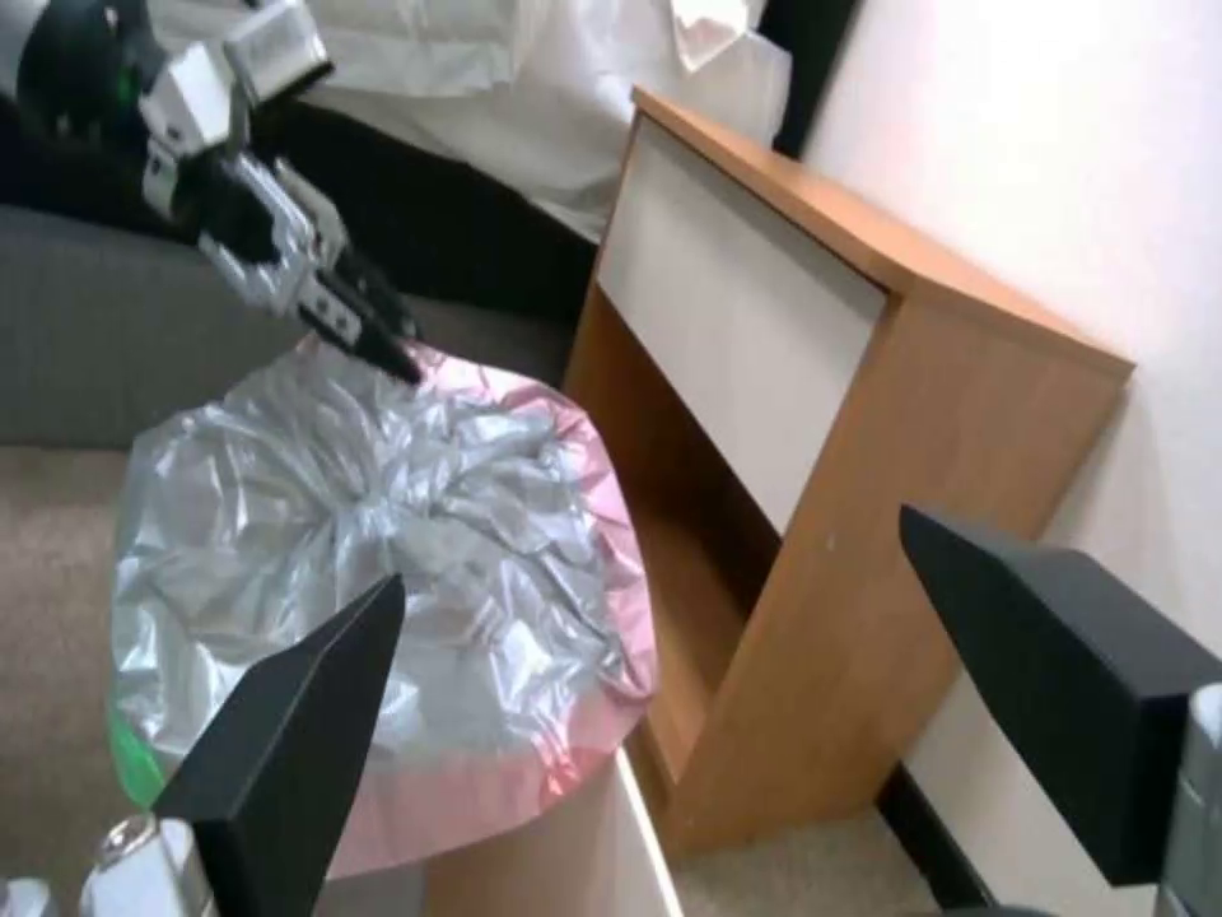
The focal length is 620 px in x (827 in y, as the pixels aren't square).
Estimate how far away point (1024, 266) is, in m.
0.63
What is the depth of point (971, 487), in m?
0.51
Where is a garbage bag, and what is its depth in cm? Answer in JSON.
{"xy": [329, 479], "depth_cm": 30.5}
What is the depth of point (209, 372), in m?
0.70
